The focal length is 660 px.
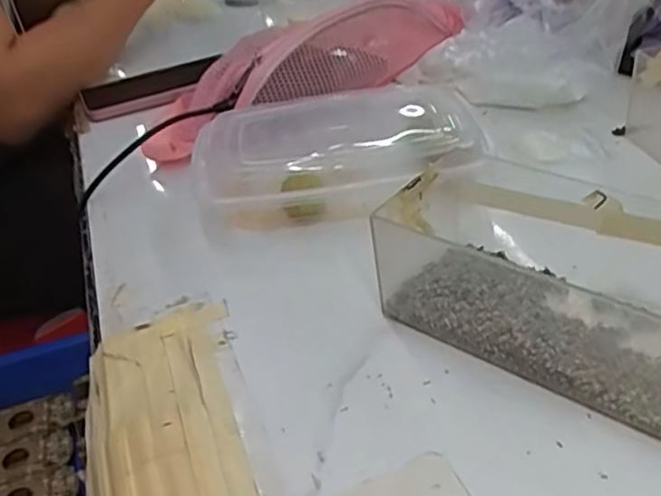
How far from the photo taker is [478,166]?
1.453 feet

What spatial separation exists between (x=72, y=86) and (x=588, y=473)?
2.087 feet

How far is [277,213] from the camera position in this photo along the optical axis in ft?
1.52

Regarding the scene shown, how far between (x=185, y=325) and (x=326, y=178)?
13.7cm

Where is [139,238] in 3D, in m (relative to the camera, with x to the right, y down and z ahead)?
(-0.143, -0.007, 0.497)

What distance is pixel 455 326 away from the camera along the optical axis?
1.167 feet

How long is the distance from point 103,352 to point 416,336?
18.2cm

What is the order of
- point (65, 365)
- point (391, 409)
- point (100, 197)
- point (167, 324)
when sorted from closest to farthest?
1. point (391, 409)
2. point (167, 324)
3. point (100, 197)
4. point (65, 365)

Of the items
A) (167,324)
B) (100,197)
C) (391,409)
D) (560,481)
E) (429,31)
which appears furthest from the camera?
(429,31)

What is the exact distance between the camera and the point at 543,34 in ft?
1.72

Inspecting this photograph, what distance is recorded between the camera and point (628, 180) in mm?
485

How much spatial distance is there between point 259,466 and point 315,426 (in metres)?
0.03

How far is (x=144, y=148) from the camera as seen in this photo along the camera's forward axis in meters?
0.55

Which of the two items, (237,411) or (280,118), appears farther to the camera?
(280,118)

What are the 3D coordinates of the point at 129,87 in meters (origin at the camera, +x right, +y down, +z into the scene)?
(-0.206, -0.165, 0.680)

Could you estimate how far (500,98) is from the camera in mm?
577

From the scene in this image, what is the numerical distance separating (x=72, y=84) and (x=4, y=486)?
16.15 inches

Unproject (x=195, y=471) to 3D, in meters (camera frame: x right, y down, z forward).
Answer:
(-0.063, 0.105, 0.310)

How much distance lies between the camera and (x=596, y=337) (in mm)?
345

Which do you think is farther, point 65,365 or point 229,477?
point 65,365

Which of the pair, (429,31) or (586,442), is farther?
(429,31)

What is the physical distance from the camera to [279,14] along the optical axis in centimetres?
79.8

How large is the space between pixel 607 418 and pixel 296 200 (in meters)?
0.24
